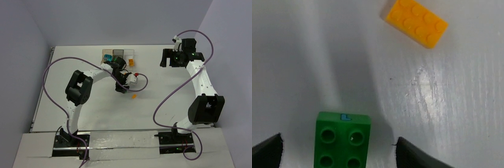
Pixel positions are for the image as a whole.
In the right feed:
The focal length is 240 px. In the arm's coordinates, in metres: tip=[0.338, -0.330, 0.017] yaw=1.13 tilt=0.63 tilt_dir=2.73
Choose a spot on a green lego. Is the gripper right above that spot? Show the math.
Green lego: pixel (342, 143)
Where the gripper would land: (337, 141)
Error right in the image ≈ 0.004 m
Error up in the image ≈ 0.003 m
Image right, in the arm's axes = (cos(yaw), sin(yaw)) = (cos(1.13), sin(1.13)) = (0.427, 0.904)
Image up, in the arm's axes = (-sin(yaw), cos(yaw)) = (-0.904, 0.427)
Move = error right · image right + error up · image up = 0.004 · (0.427, 0.904) + 0.003 · (-0.904, 0.427) = (-0.001, 0.005) m
Target = tip + move = (0.338, -0.330) + (-0.001, 0.005) = (0.337, -0.325) m
Length of the move = √((-0.001)² + 0.005²) = 0.005 m
Lined up (within 0.02 m)? 0.005 < 0.02, so yes
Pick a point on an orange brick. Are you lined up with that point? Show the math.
Orange brick: pixel (416, 20)
Where the gripper would land: (337, 141)
Error right in the image ≈ 0.045 m
Error up in the image ≈ 0.072 m
Image right, in the arm's axes = (cos(yaw), sin(yaw)) = (cos(1.13), sin(1.13)) = (0.427, 0.904)
Image up, in the arm's axes = (-sin(yaw), cos(yaw)) = (-0.904, 0.427)
Move = error right · image right + error up · image up = 0.045 · (0.427, 0.904) + 0.072 · (-0.904, 0.427) = (-0.046, 0.071) m
Target = tip + move = (0.338, -0.330) + (-0.046, 0.071) = (0.292, -0.259) m
Length of the move = √((-0.046)² + 0.071²) = 0.085 m
Lined up (within 0.02 m)? 0.085 ≥ 0.02, so no
